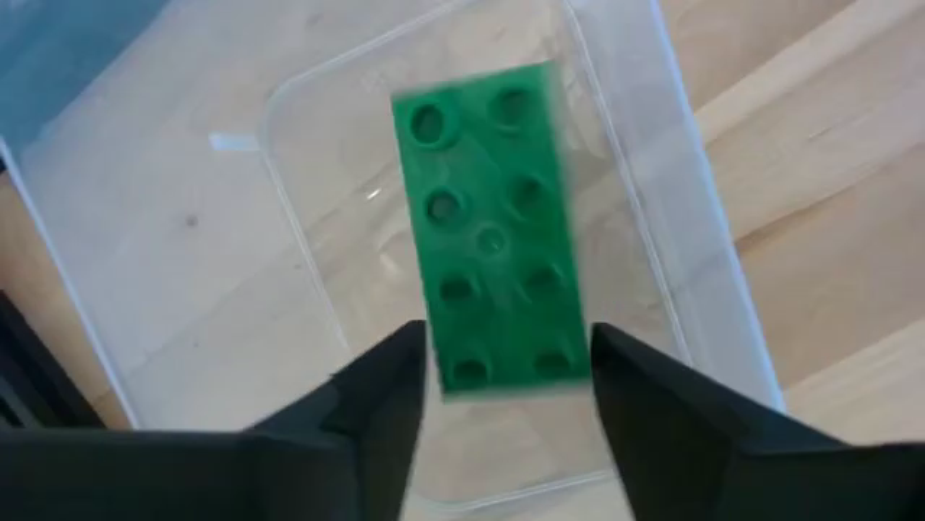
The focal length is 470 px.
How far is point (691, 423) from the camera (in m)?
0.066
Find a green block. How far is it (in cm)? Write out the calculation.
Pixel: (493, 225)
Endpoints: (470, 78), (511, 392)
Size in the image = sqrt((511 - 470)^2 + (392 - 78)^2) = 317 px
True size: about 6.4 cm
Distance from the camera = focal length * true size / size in the image = 470 * 6.4 / 317 = 9.5 cm
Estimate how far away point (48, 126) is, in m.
0.176
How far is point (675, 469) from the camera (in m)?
0.070
